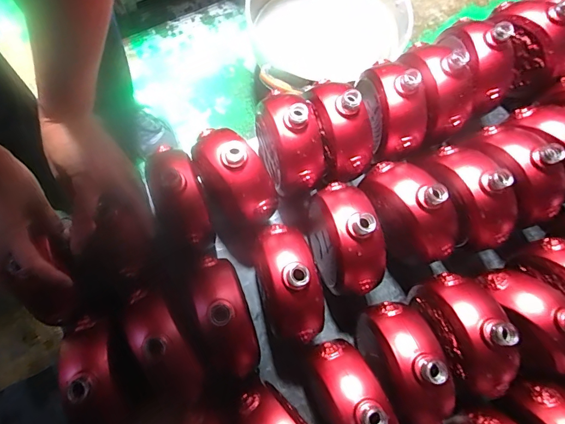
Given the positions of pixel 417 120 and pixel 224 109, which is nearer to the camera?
pixel 417 120

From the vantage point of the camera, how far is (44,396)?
2.275 feet

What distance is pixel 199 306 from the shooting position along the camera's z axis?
42.0 centimetres

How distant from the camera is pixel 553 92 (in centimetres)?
61.0

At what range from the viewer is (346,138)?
518 millimetres

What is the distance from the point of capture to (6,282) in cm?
39.2

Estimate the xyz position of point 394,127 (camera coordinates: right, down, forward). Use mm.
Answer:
(143, -109, 528)

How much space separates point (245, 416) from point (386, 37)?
2.636 ft

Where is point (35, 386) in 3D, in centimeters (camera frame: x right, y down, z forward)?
(-46.7, 32.9, 69.9)

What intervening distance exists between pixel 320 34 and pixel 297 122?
62.0 centimetres

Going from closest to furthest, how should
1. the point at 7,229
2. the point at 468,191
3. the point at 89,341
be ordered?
1. the point at 7,229
2. the point at 89,341
3. the point at 468,191

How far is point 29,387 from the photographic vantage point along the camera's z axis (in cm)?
69.8

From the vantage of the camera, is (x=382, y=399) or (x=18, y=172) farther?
(x=382, y=399)

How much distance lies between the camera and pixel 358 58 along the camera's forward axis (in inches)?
37.18

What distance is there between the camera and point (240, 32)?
3.285 feet

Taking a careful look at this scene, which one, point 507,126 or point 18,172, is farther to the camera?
point 507,126

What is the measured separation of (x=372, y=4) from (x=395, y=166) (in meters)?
0.543

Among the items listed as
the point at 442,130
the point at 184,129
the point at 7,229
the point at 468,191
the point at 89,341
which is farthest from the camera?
the point at 184,129

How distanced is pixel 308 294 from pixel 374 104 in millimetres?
277

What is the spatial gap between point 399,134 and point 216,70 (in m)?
0.577

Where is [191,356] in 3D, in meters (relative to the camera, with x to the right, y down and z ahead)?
(-0.097, 0.153, 0.410)

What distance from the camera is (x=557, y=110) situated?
554 millimetres

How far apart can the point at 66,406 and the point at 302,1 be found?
3.399 ft
